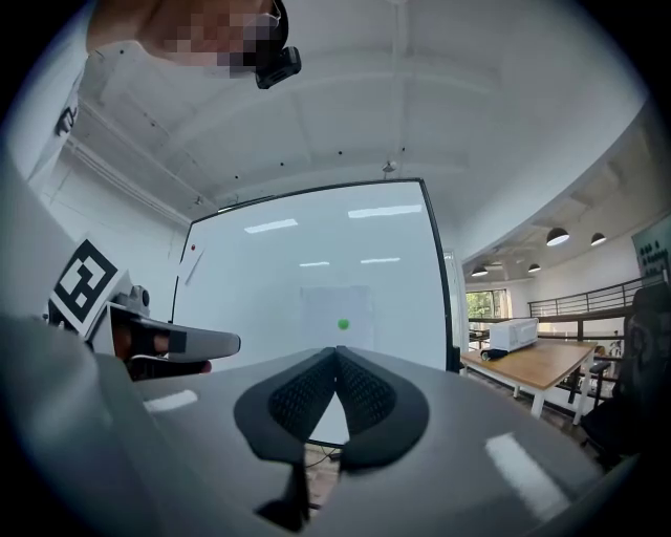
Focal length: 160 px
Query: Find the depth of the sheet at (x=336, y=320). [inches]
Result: about 16.8 inches
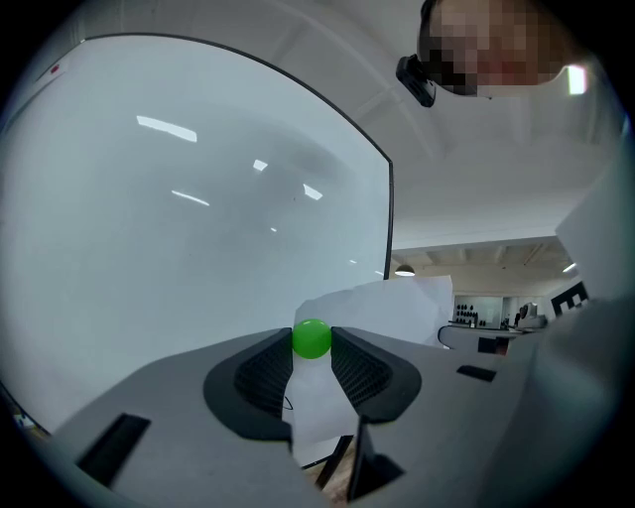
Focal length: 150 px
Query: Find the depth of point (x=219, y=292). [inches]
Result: about 5.8 inches
